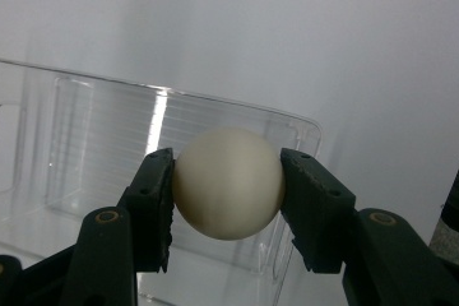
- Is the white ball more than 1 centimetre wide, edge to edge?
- yes
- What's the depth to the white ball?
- approx. 7.9 centimetres
